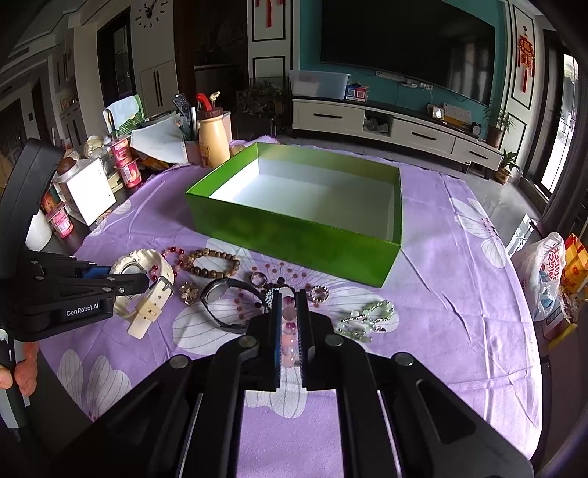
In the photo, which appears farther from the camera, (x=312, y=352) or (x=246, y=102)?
(x=246, y=102)

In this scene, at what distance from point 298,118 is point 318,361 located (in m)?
1.983

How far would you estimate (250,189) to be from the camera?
0.416 metres

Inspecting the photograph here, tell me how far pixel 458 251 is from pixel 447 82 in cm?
209.4

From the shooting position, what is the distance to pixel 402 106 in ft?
5.447

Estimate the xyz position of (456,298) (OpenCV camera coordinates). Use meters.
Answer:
(0.224, 0.080, 0.237)

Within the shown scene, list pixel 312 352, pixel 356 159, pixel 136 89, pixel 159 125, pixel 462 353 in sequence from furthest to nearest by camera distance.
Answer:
1. pixel 136 89
2. pixel 159 125
3. pixel 356 159
4. pixel 462 353
5. pixel 312 352

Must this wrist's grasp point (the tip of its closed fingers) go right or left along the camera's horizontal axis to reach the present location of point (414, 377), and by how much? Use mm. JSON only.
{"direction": "right", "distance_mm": 35}

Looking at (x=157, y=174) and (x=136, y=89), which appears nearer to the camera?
(x=157, y=174)

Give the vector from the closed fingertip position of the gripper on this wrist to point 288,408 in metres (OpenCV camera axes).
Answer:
(-0.003, 0.116, 0.033)

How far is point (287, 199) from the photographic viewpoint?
39.4 cm

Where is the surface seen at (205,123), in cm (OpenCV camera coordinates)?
(-18.9, -25.7, 42.9)

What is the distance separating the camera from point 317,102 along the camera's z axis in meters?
1.592

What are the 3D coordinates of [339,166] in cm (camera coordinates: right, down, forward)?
(8.7, -13.2, 38.6)

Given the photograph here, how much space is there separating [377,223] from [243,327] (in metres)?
0.257

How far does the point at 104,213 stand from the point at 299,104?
1714mm

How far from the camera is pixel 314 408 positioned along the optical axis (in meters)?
0.162

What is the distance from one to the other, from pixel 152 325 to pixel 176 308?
0.123 ft

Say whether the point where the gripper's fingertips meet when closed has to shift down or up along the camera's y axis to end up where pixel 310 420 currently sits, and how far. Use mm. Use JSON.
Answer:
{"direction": "down", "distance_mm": 125}

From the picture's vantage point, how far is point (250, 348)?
6.8 centimetres

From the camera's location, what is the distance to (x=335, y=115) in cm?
164.1

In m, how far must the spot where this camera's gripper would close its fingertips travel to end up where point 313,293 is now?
0.134

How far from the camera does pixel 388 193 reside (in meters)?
0.379

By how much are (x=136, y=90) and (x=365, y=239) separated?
345.5 cm

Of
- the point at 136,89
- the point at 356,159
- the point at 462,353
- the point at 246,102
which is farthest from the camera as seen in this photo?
the point at 136,89

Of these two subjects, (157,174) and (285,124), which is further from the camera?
(285,124)

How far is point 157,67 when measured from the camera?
1.772 meters
